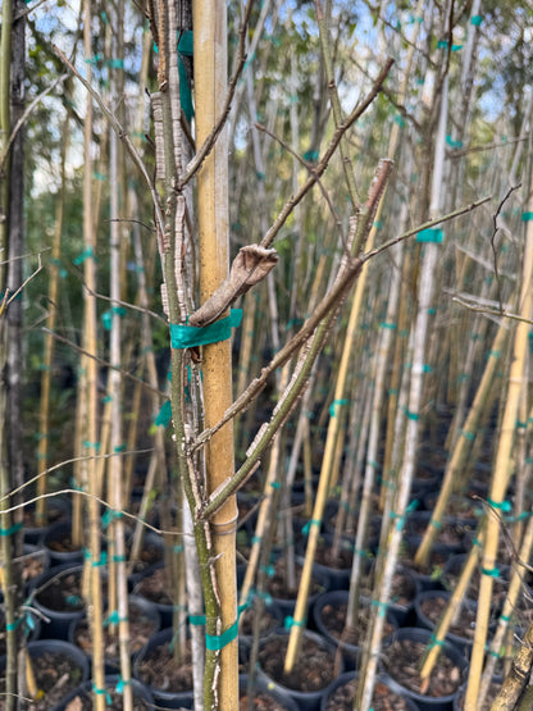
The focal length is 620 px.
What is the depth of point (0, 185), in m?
0.886
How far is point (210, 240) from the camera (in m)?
0.665
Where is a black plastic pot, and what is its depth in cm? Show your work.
Pixel: (109, 686)
Endpoints: (58, 706), (149, 691)
Span in the image = √((149 - 58)² + (706 - 691)²) = 92 px
Real span ≈ 21.6 cm
Distance = focal length · real span / span in the image = 620 · 21.6 / 92 = 145.6 cm
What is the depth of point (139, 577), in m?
1.846
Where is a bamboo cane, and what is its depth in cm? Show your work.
Pixel: (48, 338)
Endpoints: (40, 523), (67, 115)
Span in the image = √((67 - 40)² + (523 - 115)²) = 409 px
Real span ≈ 128.6 cm
Distance = focal length · real span / span in the image = 620 · 128.6 / 409 = 194.9 cm
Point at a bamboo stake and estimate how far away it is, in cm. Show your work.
Pixel: (94, 384)
Endpoints: (89, 0), (99, 707)
Span in the image = √((99 - 89)² + (707 - 0)²) = 707 px
Real span ≈ 139.4 cm
Distance = focal length · real span / span in the image = 620 · 139.4 / 707 = 122.2 cm
